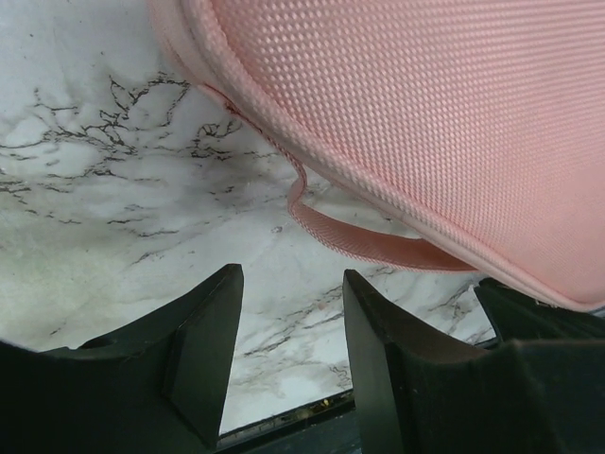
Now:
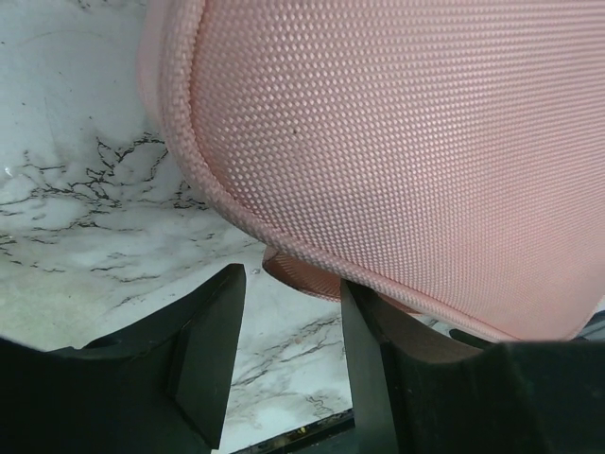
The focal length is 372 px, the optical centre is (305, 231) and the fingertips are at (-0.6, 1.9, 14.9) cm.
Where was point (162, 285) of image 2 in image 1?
[180, 241]
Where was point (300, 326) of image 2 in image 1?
[323, 291]
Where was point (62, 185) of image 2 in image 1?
[75, 129]
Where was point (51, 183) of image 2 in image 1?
[64, 126]
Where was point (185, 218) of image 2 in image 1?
[204, 168]
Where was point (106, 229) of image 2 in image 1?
[122, 178]
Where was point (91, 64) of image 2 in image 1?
out of view
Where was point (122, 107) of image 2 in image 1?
[135, 42]
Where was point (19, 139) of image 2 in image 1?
[28, 75]
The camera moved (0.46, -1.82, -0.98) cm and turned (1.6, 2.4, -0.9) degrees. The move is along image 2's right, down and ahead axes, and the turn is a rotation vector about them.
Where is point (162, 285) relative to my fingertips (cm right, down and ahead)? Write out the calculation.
In image 1: (180, 241)
Lens distortion: small
Without the rotation = (180, 241) rotated by (-1.6, -2.4, 0.9) degrees = (162, 250)
Shift in y = 250 - 285 = -35 px
Pixels from centre = 250 - 231 = 19 px
Depth = (focal length * move down - pixels from centre * move ahead) / shift = (372 * (-1.82) - 19 * (-0.98)) / (-35) = (-677.04 - (-18.62)) / (-35) = -658.42 / (-35) = 18.8 cm
Right of the camera = (x - centre x) * depth / focal length = (162 - 305) * 18.8 / 372 = -7.2 cm
Down from the camera = (y - centre y) * depth / focal length = (285 - 231) * 18.8 / 372 = 2.7 cm
Offset = (right, down, depth) - fingertips = (-7.2, 2.7, 18.8) - (-0.6, 1.9, 14.9) = (-6.6, 0.8, 3.9) cm
Between the fingers? no
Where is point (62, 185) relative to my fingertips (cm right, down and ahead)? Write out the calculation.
In image 1: (75, 129)
Lens distortion: small
Without the rotation = (75, 129) rotated by (-1.6, -2.4, 0.9) degrees = (56, 134)
Shift in y = 134 - 185 = -51 px
Pixels from centre = 134 - 231 = -97 px
Depth = (focal length * move down - pixels from centre * move ahead) / shift = (372 * (-1.82) - (-97) * (-0.98)) / (-51) = (-677.04 - 95.06) / (-51) = -772.1 / (-51) = 15.1 cm
Right of the camera = (x - centre x) * depth / focal length = (62 - 305) * 15.1 / 372 = -9.9 cm
Down from the camera = (y - centre y) * depth / focal length = (185 - 231) * 15.1 / 372 = -1.9 cm
Offset = (right, down, depth) - fingertips = (-9.9, -1.9, 15.1) - (-0.6, 1.9, 14.9) = (-9.3, -3.8, 0.2) cm
Between the fingers? no
